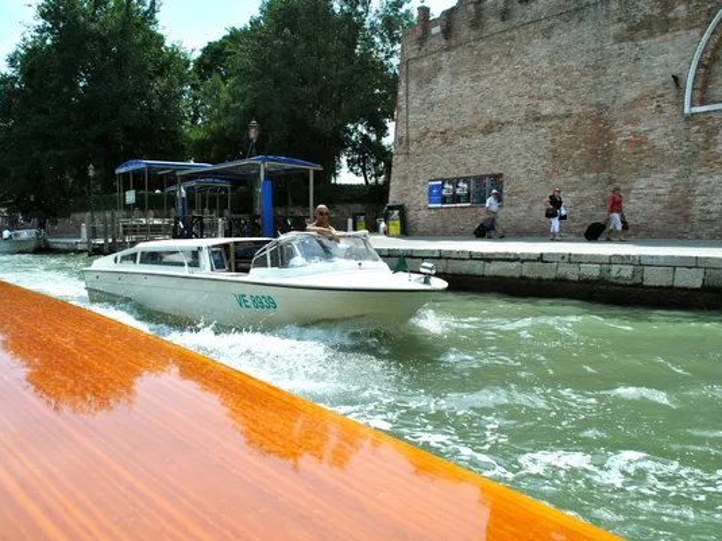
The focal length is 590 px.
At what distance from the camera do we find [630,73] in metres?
15.5

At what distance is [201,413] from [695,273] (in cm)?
955

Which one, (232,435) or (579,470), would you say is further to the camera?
(579,470)

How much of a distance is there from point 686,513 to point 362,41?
28314 mm

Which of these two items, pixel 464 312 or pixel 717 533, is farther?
pixel 464 312

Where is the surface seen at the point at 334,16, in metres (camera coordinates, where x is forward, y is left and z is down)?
(27.45, 1.26, -11.86)

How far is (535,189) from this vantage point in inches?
698

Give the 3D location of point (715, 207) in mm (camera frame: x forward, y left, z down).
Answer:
(13939, -8422, -1504)

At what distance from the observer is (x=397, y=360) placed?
595cm

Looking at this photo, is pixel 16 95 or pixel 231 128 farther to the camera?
pixel 16 95

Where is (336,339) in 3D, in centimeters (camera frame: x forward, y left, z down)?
(668, 28, 78)

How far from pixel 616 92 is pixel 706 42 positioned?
241 centimetres

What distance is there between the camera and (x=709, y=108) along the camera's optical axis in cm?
1392

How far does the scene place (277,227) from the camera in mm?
17154

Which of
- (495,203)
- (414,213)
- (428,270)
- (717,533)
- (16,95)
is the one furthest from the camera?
(16,95)

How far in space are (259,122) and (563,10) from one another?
1556 centimetres

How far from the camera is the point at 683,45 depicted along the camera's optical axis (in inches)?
568

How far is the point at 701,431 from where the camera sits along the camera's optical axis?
3.96 m

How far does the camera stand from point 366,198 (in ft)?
98.6

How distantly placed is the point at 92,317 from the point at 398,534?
2.37 m

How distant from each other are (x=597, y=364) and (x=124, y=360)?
4.92 m

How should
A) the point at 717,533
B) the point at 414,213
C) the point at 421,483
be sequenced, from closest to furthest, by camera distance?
the point at 421,483 → the point at 717,533 → the point at 414,213

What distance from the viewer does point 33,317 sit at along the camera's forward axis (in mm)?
2772
